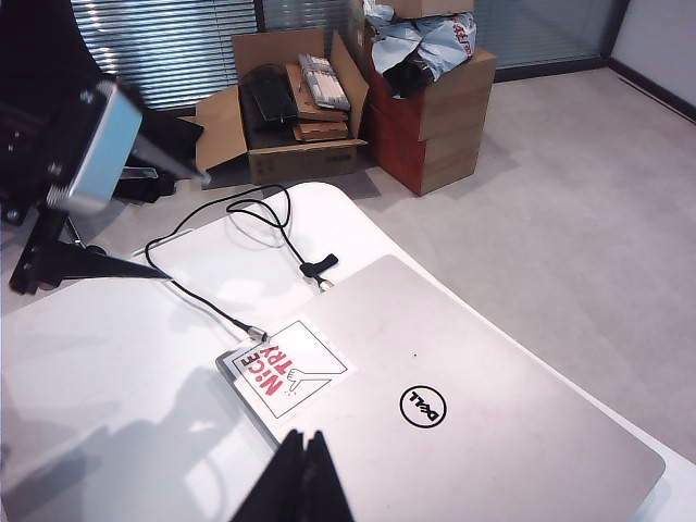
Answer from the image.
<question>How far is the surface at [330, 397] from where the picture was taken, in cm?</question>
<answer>43.5 cm.</answer>
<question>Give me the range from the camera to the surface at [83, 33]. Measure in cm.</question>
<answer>186.3 cm.</answer>
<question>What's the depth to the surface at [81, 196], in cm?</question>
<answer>26.2 cm.</answer>
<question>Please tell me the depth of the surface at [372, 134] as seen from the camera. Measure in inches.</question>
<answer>76.5 in.</answer>
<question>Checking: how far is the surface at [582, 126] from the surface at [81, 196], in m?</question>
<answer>2.348 m.</answer>
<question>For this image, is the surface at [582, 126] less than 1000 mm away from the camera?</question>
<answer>No.</answer>
